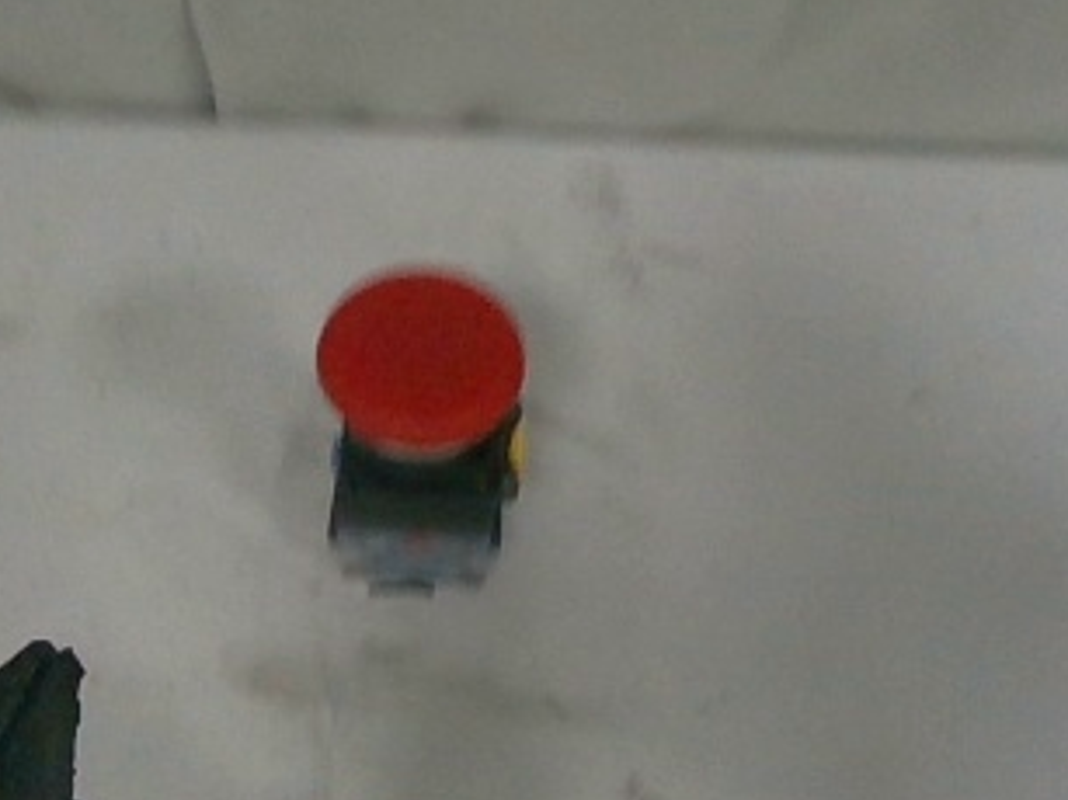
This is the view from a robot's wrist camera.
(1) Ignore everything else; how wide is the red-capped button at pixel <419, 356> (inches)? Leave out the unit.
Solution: 1.5
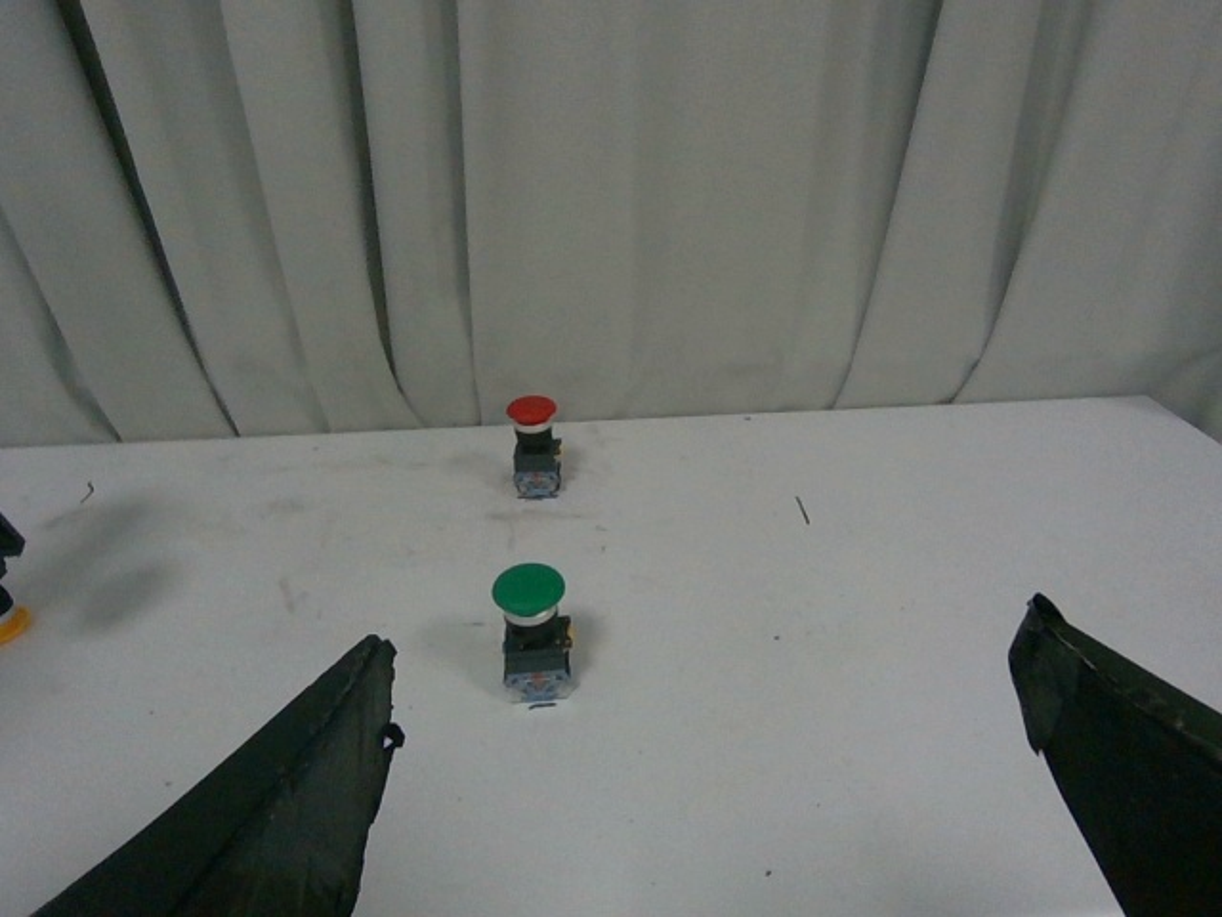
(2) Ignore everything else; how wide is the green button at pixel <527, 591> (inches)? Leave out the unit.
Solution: 1.5
